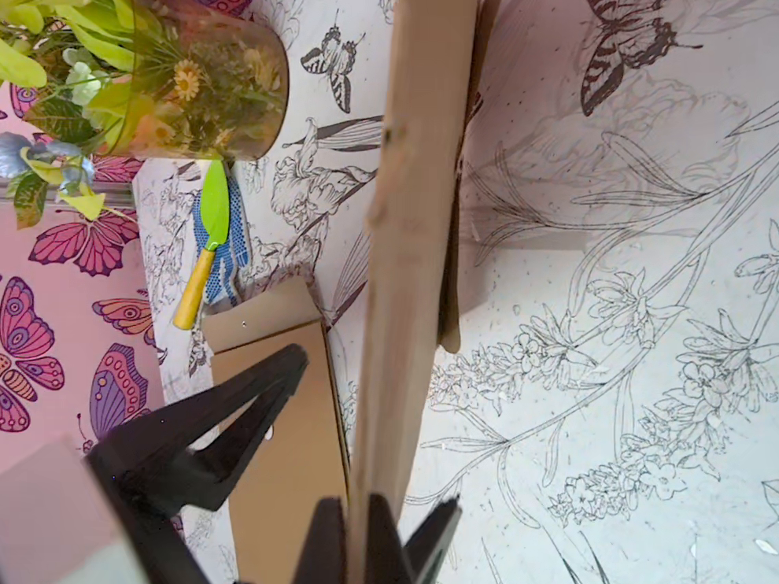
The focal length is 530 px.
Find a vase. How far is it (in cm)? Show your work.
Position in the image: (207, 106)
Edges: (133, 68), (288, 88)
Apparent size = sqrt((288 - 133)**2 + (88 - 68)**2) = 156 px
True size ~ 15.1 cm
Depth = focal length * true size / apparent size = 530 * 15.1 / 156 = 51.3 cm
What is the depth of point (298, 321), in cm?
53.5
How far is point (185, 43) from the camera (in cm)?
48.8
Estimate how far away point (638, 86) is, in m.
0.303
